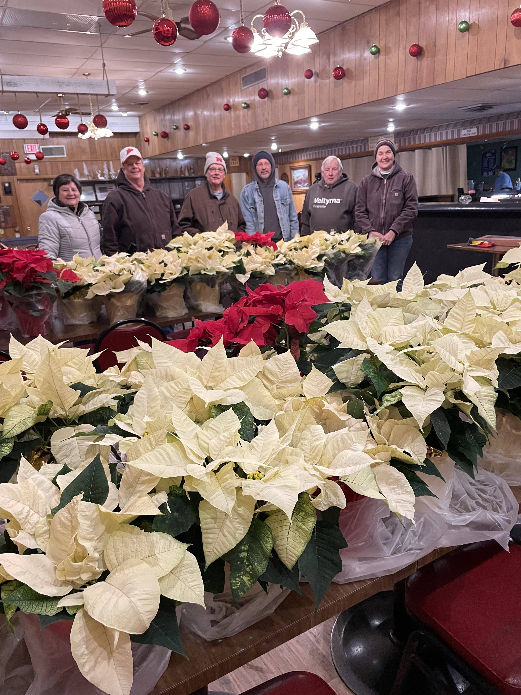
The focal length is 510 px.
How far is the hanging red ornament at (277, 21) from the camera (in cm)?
306.4
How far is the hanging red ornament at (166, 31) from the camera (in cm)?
298.8
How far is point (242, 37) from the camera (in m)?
3.301
